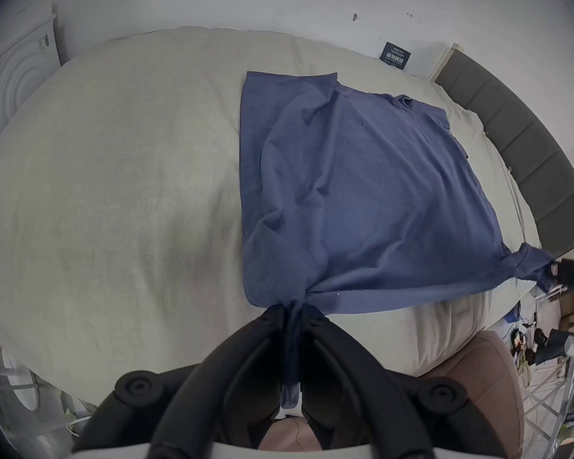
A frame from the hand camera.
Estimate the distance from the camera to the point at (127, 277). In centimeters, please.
16.6 cm
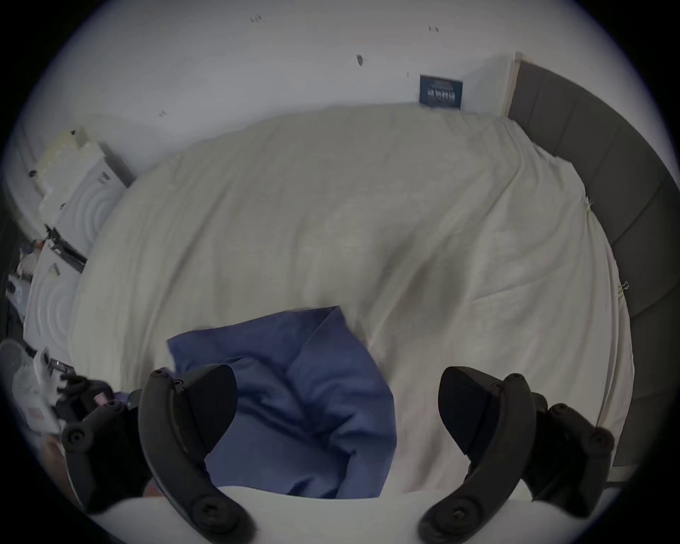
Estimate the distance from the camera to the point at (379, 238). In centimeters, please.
24.3 cm
